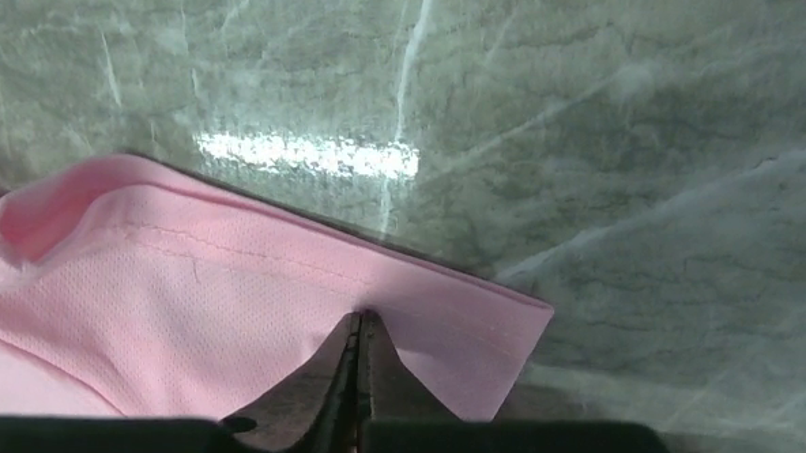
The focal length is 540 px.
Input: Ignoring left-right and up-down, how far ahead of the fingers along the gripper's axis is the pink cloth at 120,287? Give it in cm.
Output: 1.8
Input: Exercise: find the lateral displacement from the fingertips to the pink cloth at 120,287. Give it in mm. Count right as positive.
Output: -77
